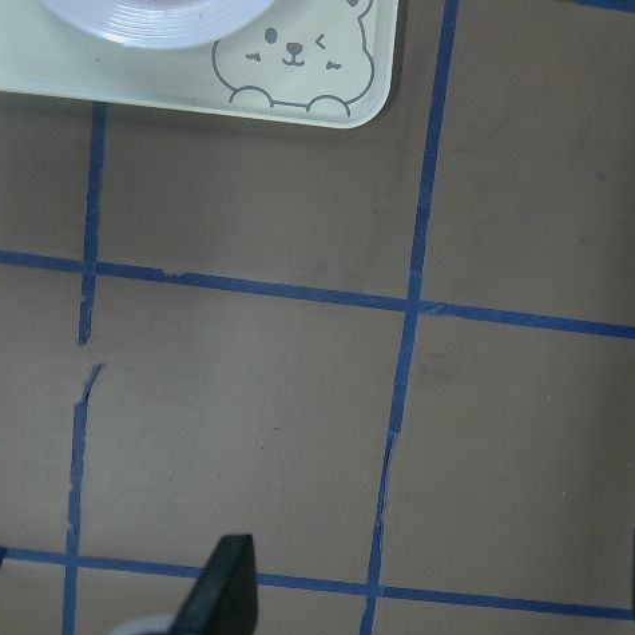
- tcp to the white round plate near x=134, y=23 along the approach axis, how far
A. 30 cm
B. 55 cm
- A. 30 cm
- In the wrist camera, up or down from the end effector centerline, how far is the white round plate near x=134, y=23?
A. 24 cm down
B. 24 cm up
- B. 24 cm up
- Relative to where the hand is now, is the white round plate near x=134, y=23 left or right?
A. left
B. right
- A. left
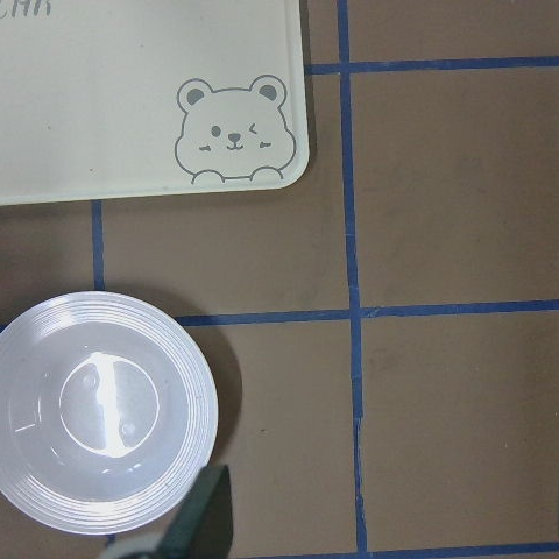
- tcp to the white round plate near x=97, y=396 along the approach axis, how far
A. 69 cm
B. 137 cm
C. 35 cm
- C. 35 cm
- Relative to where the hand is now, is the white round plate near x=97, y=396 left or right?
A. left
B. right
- A. left
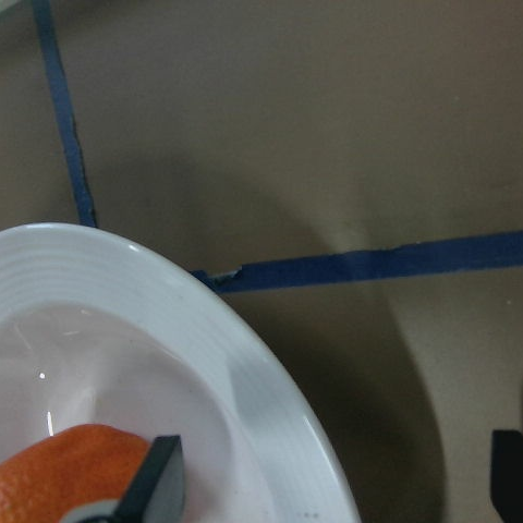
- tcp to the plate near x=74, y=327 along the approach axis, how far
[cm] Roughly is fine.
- 4 cm
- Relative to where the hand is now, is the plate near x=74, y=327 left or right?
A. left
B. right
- A. left
